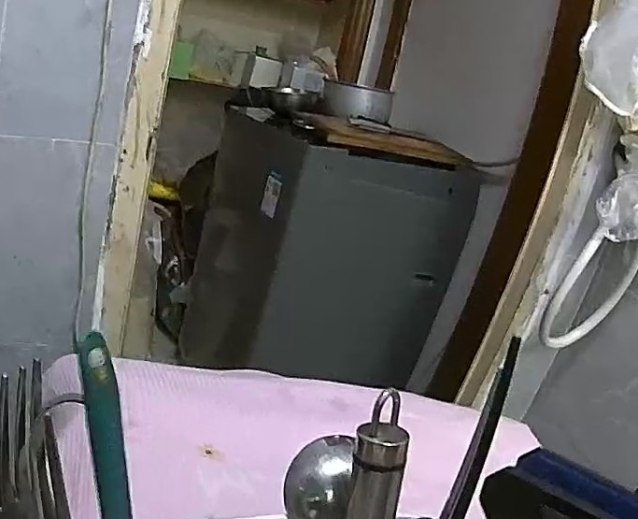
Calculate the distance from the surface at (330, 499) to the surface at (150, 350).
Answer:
around 168.7 centimeters
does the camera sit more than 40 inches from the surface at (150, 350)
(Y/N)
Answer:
Y
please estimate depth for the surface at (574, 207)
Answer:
around 96.1 centimeters
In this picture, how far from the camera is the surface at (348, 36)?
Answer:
around 196.1 centimeters
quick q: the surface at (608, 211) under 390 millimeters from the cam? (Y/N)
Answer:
N
